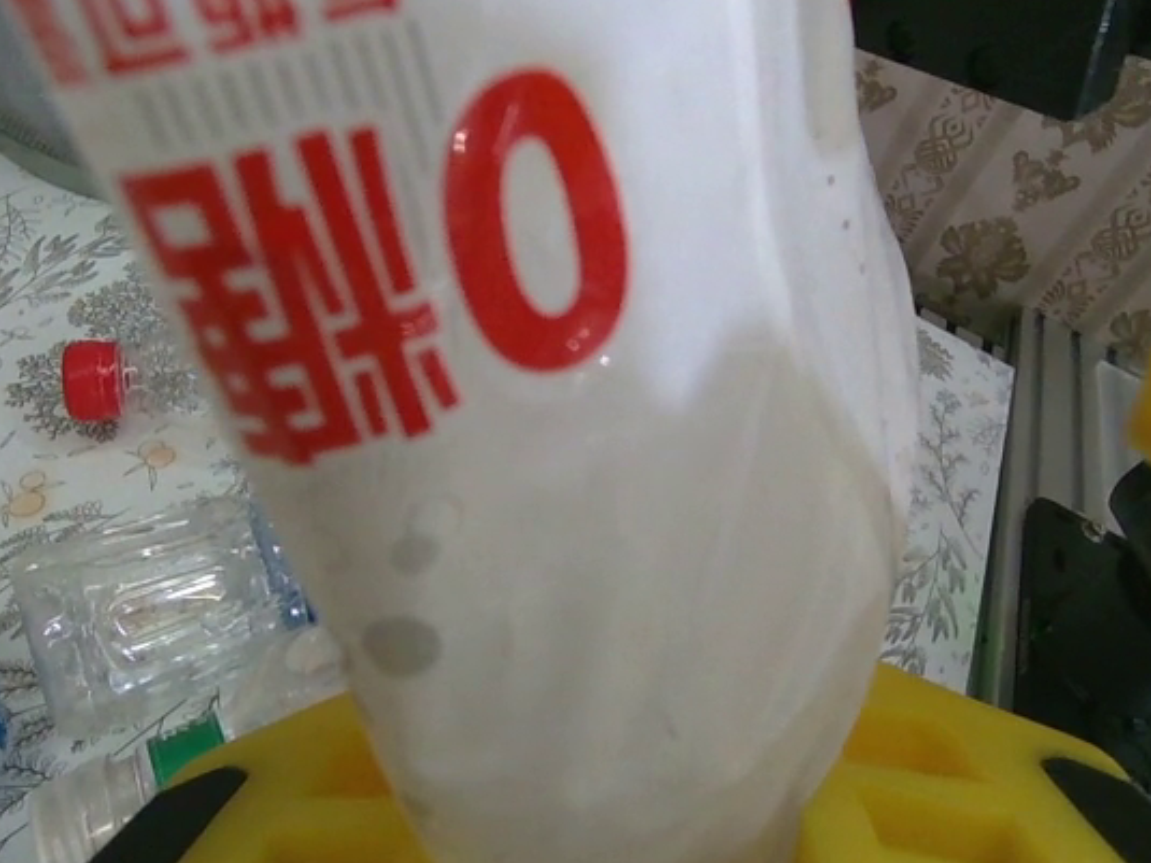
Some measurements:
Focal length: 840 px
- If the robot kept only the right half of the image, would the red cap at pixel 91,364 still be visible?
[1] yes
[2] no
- 2
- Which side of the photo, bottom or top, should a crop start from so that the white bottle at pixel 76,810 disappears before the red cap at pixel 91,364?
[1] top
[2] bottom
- 2
